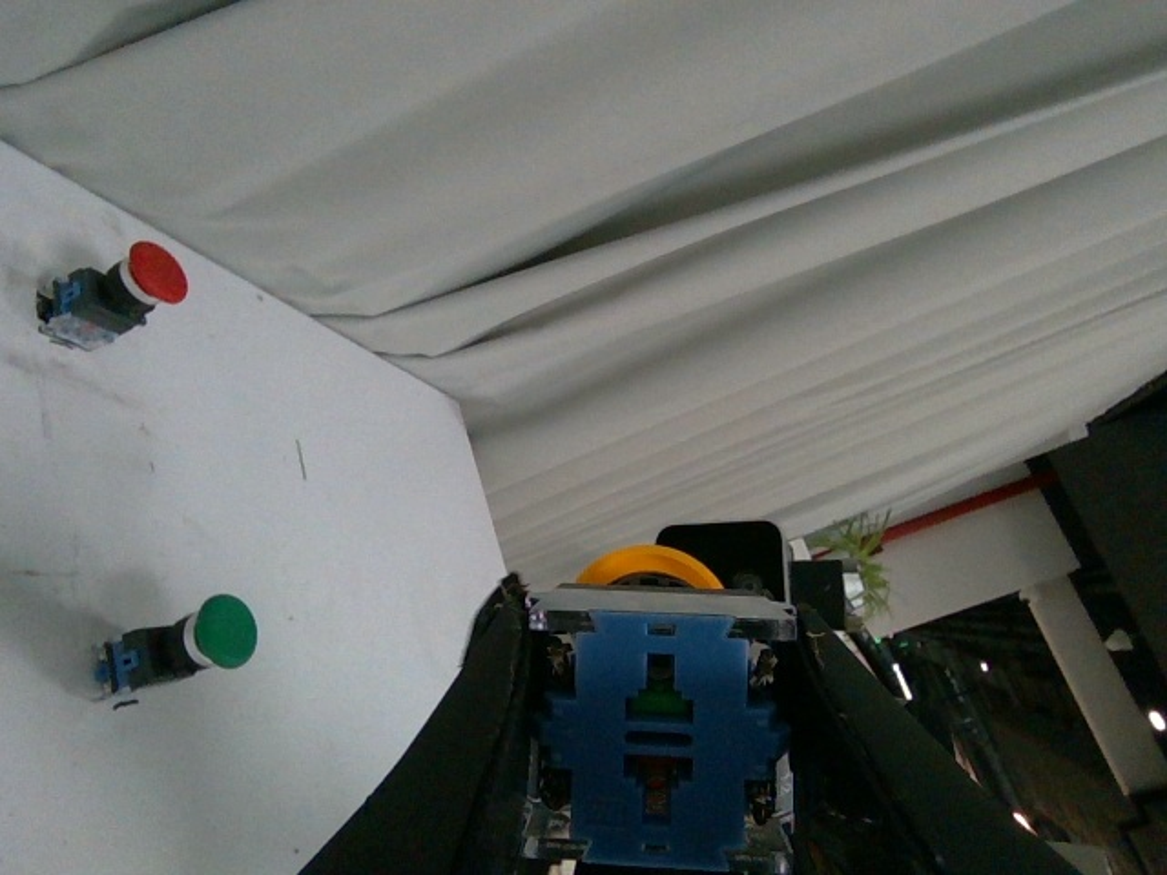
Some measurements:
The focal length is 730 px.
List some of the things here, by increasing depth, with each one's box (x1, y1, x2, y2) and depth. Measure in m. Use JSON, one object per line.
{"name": "green push button", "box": [195, 594, 257, 669], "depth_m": 0.360}
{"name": "white curtain", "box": [0, 0, 1167, 585], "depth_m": 0.783}

